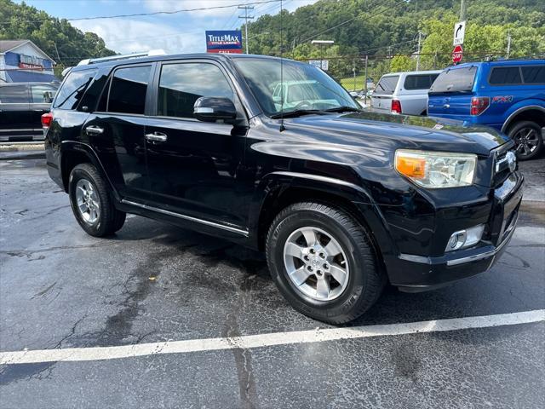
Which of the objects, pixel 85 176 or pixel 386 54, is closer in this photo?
pixel 85 176

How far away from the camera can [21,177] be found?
8.51 metres

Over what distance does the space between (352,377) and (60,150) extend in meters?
3.98

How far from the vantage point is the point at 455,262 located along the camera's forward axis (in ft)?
8.02

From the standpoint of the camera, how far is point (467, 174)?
247cm

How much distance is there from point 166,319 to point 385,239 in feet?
5.46

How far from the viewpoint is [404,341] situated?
2.72 metres

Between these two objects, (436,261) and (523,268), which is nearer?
(436,261)

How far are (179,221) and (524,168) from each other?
284 inches

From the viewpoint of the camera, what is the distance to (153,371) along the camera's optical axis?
8.04 ft

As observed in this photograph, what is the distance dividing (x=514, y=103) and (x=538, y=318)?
258 inches

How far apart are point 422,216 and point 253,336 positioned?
1353 millimetres

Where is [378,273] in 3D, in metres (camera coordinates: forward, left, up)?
(2.63, -0.68, -0.44)

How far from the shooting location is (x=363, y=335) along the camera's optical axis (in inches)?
110

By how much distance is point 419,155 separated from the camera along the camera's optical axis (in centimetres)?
240

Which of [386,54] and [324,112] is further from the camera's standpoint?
[386,54]

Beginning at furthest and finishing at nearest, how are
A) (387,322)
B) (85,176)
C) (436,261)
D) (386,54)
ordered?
1. (386,54)
2. (85,176)
3. (387,322)
4. (436,261)

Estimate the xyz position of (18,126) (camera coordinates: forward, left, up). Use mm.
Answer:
(11914, 7343, 2251)

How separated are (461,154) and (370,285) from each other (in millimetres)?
968

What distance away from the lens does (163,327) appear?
2906 millimetres

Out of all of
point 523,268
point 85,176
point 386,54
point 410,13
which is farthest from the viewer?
point 410,13

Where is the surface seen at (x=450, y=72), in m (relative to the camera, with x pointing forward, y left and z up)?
(8.84, -3.83, 2.82)

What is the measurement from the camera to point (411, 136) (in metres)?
2.52
